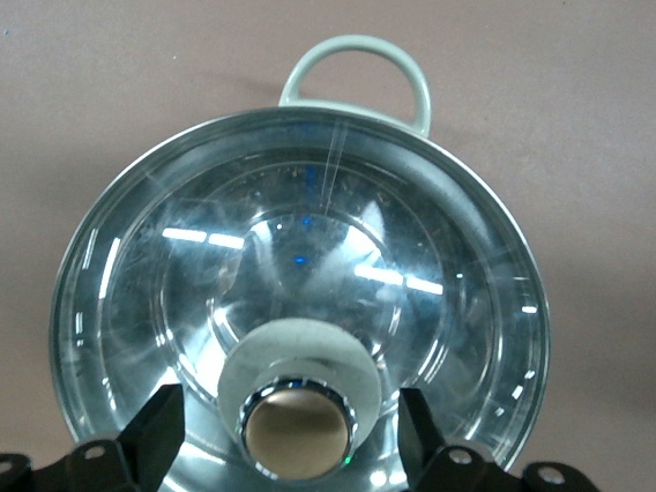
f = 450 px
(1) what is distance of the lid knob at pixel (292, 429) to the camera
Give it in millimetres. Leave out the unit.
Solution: 151
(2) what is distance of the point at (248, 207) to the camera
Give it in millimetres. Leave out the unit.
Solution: 213
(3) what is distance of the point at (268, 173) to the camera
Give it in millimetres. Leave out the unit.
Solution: 206
